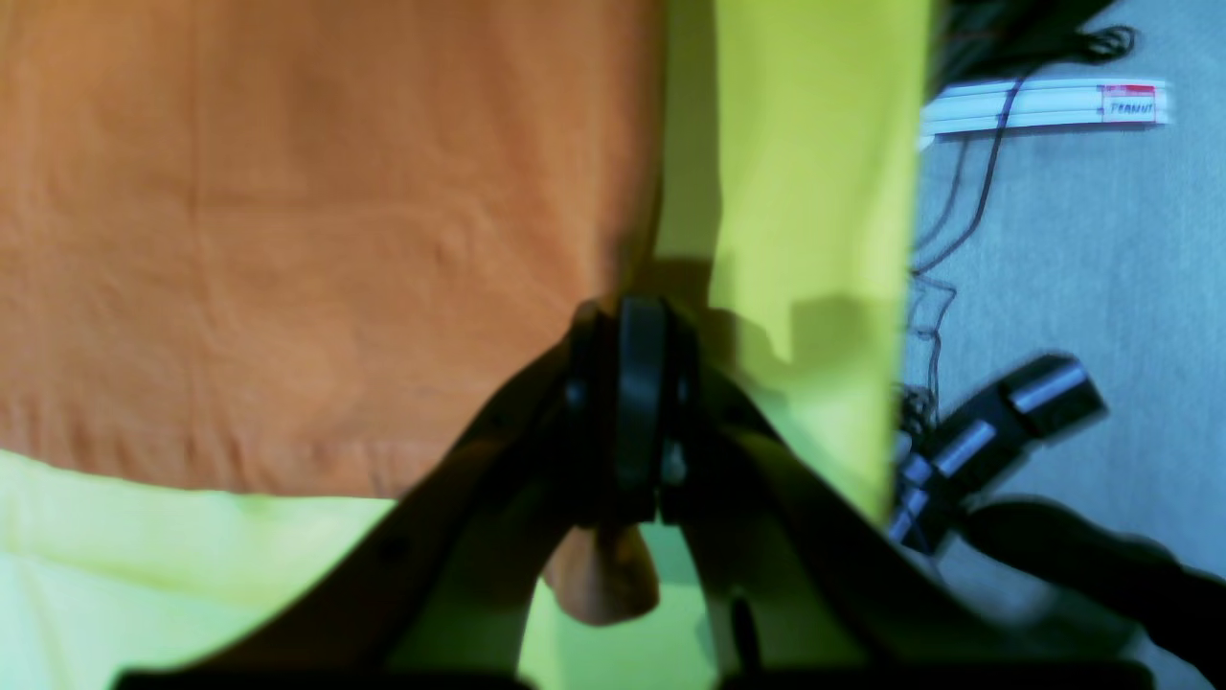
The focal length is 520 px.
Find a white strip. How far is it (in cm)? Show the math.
Location: (1045, 104)
Endpoints: (1042, 80), (1047, 126)
Size in pixels = √((1047 − 1042)² + (126 − 80)²) = 46 px
Real size ≈ 6.6 cm
Depth = focal length × real size / size in pixels = 520 × 6.6 / 46 = 74.6 cm
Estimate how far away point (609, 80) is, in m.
0.153
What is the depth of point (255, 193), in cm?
18.3
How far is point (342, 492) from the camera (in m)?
0.187
